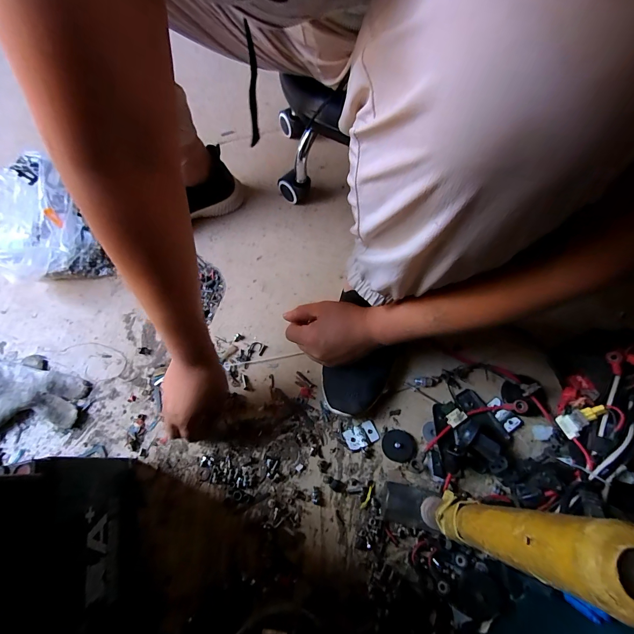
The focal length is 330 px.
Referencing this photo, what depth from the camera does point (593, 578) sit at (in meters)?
0.118

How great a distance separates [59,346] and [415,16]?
0.600 metres

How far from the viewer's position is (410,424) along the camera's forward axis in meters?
0.458

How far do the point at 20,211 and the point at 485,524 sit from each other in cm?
75.7

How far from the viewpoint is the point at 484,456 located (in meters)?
0.417

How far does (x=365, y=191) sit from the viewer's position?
197mm

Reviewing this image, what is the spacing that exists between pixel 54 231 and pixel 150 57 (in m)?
0.382

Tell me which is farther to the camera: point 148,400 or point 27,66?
point 148,400

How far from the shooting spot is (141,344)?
1.665 feet

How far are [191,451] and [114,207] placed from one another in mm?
333

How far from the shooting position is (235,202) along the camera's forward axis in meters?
0.612

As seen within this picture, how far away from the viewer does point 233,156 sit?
710 millimetres

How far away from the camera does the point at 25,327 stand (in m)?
0.516

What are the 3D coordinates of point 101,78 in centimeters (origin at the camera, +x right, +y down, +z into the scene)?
(-12.8, -14.1, 19.3)

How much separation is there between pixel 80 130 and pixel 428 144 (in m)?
0.213

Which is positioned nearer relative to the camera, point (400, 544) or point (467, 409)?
point (400, 544)

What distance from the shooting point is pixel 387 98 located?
14.2 cm

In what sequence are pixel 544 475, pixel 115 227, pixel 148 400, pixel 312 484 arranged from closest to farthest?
pixel 115 227 → pixel 544 475 → pixel 312 484 → pixel 148 400

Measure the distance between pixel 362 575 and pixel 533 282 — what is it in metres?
0.380

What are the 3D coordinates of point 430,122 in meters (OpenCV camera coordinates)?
(0.044, -0.076, 0.126)

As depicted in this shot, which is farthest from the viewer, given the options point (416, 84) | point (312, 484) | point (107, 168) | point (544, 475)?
point (312, 484)

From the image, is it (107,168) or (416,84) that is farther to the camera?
(107,168)

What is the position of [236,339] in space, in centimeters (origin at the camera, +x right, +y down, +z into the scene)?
(-12.6, 3.5, 50.9)
